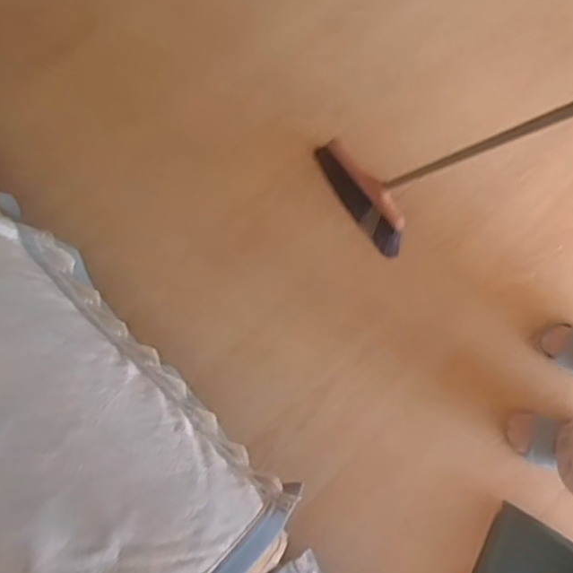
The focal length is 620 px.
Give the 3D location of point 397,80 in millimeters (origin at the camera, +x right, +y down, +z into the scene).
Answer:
(264, -486, 1393)

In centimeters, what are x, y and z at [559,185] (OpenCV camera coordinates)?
(62.3, -23.2, 130.2)

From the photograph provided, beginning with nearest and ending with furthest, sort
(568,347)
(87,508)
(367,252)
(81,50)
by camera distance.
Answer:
(87,508)
(568,347)
(367,252)
(81,50)

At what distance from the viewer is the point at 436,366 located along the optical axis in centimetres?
127.3

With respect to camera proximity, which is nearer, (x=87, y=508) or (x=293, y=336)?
(x=87, y=508)

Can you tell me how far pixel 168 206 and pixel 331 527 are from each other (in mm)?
735

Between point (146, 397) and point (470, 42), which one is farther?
point (470, 42)

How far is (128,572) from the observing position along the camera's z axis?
0.931 m

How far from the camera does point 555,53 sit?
4.474 feet

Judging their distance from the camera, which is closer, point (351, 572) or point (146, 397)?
point (146, 397)

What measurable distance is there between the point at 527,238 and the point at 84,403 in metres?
0.906

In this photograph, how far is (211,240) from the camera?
1352 mm

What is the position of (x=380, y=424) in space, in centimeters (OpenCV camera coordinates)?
(20.3, 28.2, 128.4)

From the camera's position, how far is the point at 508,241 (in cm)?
127.4

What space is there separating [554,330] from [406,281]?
1.062ft

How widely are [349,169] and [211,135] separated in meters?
0.301

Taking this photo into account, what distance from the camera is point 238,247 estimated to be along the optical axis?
4.427 feet

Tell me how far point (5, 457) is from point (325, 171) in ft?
2.570

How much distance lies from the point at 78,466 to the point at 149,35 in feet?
3.010

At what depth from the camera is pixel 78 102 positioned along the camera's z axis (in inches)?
56.39

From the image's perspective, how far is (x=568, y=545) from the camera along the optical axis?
3.603 feet

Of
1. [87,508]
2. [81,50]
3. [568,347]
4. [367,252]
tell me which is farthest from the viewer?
[81,50]

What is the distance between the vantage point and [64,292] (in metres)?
1.130
